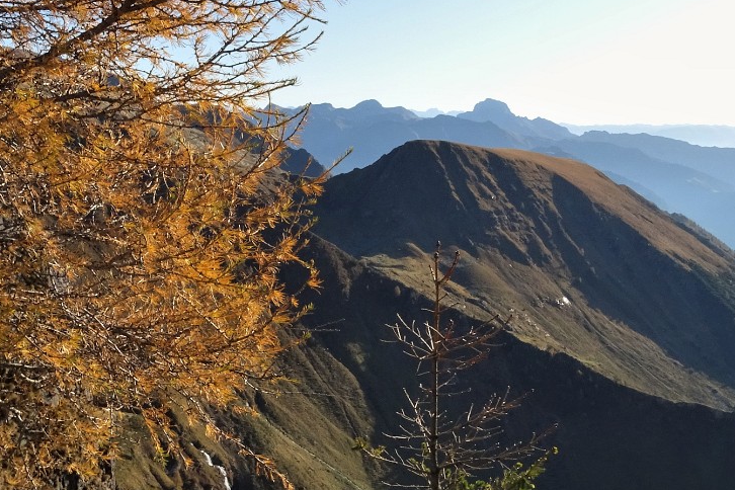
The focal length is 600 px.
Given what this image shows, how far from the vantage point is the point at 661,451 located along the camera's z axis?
60407 millimetres

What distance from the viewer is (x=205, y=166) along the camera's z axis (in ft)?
16.3

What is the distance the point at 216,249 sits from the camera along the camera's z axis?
17.2 feet

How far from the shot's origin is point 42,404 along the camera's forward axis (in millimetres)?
5373

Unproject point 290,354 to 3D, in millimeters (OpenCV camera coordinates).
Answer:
(-7698, 10052, 56034)

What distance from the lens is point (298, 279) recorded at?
60.7 meters

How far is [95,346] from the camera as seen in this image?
4.83 meters

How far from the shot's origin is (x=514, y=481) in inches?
509

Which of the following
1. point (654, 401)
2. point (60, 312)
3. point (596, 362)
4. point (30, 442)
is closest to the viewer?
point (60, 312)

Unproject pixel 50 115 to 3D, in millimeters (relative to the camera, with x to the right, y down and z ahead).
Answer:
(-2341, -949, 4020)

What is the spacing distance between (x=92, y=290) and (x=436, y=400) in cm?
775

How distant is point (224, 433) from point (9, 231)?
3.79 metres

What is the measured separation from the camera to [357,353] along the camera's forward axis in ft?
203

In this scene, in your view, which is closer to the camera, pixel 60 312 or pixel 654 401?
pixel 60 312

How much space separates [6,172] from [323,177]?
9.79 ft

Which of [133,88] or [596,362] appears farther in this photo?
[596,362]

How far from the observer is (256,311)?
5872 millimetres

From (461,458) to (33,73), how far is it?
31.0 ft

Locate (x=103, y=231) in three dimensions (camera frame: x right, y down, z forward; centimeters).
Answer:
(-217, -12, 459)

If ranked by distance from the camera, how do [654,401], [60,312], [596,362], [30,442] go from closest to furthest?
[60,312] < [30,442] < [654,401] < [596,362]

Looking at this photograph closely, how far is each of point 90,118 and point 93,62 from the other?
0.45 m

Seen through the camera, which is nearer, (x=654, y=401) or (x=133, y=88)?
(x=133, y=88)

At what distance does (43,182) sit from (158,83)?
4.00 ft
